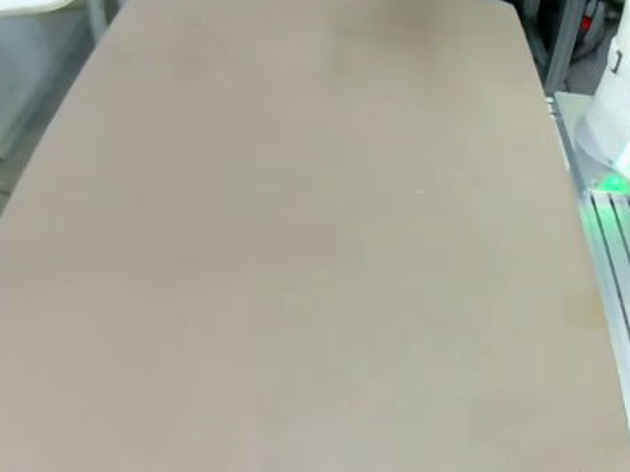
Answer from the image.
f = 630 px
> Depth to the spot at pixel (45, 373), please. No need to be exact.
49 cm or so.
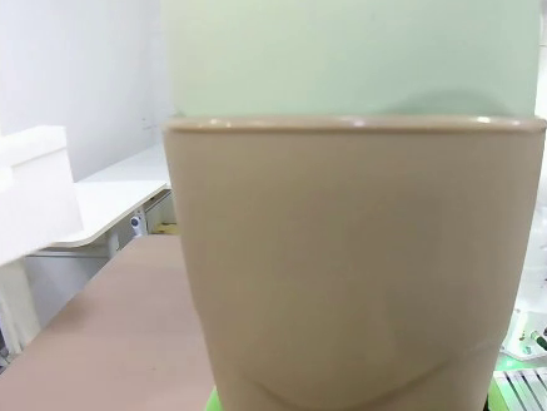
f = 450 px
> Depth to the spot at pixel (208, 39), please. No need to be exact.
7 cm or so.
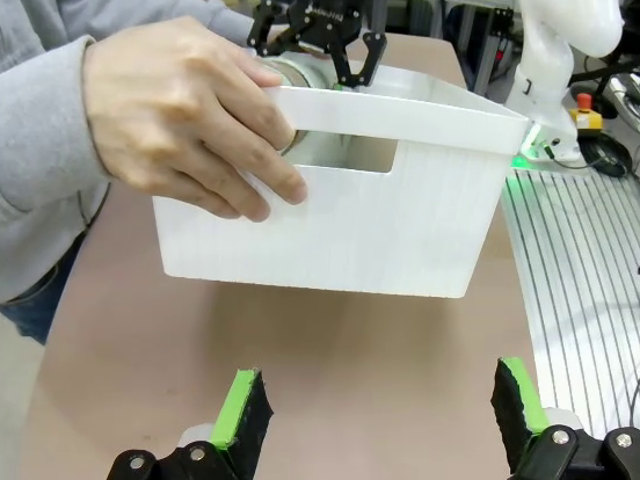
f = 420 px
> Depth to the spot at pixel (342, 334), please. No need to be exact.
46 cm or so.
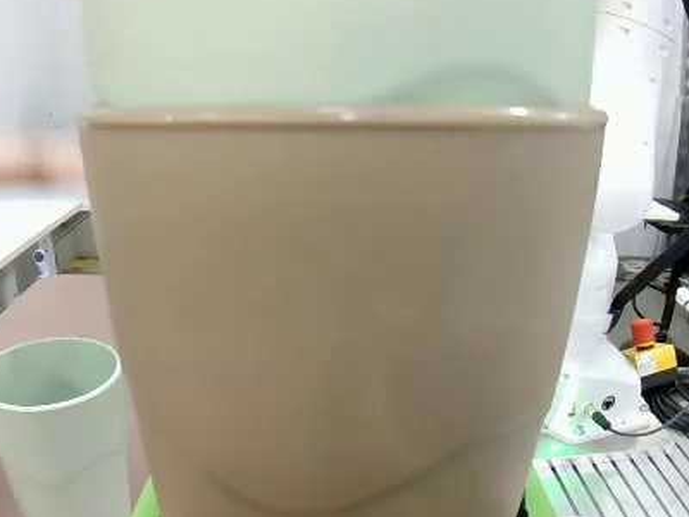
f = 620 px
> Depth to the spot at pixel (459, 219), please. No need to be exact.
7 cm or so.
